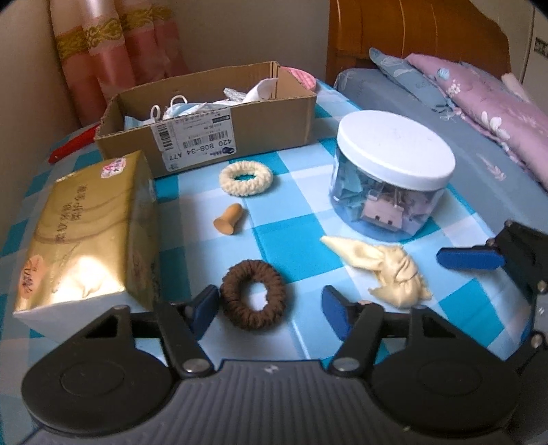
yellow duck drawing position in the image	no yellow duck drawing in this image
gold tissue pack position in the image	(89, 236)
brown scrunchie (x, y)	(253, 294)
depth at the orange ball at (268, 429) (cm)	no orange ball visible
